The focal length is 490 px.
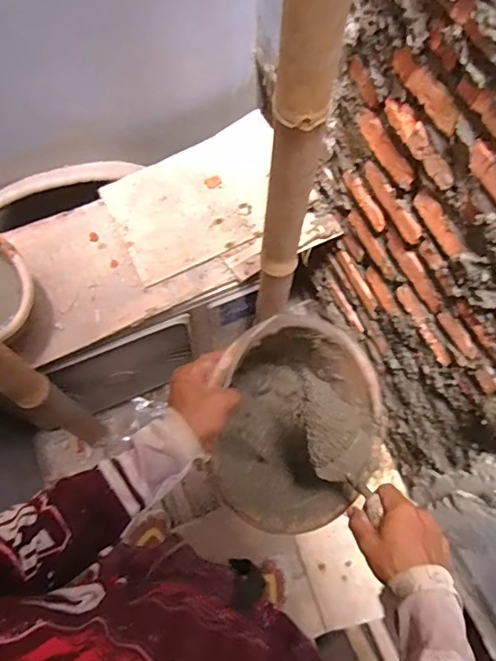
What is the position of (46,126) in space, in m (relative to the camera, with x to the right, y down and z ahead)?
(-0.534, -0.541, 1.303)

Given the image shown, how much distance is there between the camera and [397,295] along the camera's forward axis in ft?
3.472

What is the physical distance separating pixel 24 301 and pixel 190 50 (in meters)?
0.686

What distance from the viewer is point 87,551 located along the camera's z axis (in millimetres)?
470

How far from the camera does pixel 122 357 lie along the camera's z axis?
1.189m

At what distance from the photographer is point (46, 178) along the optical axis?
1.187 meters

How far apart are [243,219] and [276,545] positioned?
0.858 m

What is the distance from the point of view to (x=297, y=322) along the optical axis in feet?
2.037

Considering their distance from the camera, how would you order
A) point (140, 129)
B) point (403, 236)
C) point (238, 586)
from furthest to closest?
point (140, 129), point (403, 236), point (238, 586)

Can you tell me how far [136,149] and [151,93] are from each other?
0.526 ft

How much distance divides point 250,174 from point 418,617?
95.5cm

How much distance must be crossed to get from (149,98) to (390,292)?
2.474ft

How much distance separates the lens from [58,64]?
115.8 centimetres

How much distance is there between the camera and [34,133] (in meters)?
1.331

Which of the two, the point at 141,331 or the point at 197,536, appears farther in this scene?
the point at 197,536

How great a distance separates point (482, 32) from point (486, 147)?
14.3cm

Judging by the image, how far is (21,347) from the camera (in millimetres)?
1030

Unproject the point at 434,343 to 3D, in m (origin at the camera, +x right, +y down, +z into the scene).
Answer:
(0.375, 0.025, 0.991)

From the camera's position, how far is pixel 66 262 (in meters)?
1.105

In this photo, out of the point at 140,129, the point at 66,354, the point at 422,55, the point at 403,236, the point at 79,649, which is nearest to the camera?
the point at 79,649

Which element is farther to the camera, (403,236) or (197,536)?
(197,536)

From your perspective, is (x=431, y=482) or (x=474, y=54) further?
(x=431, y=482)

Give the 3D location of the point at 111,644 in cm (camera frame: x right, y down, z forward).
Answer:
(-8.4, 19.3, 30.2)
